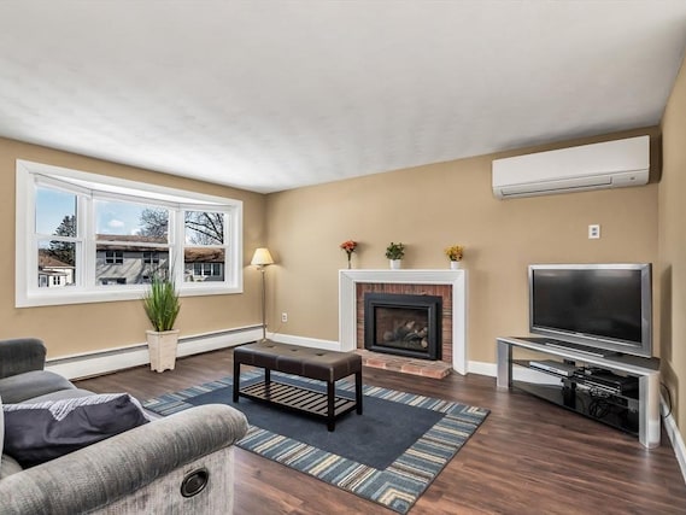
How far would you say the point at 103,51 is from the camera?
2.17 m

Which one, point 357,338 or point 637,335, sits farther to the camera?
point 357,338

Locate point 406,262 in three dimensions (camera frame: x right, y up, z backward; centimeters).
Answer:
(78, -6, -483)

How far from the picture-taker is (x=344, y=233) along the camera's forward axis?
538 cm

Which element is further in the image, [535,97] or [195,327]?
[195,327]

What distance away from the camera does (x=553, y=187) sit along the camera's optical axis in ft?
12.1

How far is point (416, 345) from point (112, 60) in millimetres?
4010

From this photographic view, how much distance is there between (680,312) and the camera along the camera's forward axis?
94.6 inches

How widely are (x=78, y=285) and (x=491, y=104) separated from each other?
4488 millimetres

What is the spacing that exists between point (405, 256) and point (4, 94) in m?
3.94

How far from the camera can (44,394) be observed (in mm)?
2174

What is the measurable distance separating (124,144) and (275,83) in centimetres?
201

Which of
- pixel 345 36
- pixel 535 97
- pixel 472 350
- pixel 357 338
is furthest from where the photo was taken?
pixel 357 338

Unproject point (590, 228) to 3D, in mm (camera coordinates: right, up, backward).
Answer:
(2298, 268, -3701)

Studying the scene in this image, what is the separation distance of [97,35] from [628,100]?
3484 mm

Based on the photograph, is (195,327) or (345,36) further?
(195,327)

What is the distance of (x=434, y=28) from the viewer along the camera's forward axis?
6.63ft

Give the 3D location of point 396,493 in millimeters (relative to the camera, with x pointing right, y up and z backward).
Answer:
(274, -1223, -2043)

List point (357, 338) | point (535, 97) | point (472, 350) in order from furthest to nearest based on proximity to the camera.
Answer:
point (357, 338)
point (472, 350)
point (535, 97)

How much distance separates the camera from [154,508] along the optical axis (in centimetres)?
126

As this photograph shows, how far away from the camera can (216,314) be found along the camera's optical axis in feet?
18.1

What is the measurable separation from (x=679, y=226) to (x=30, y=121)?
4761 mm

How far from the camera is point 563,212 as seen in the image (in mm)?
3829
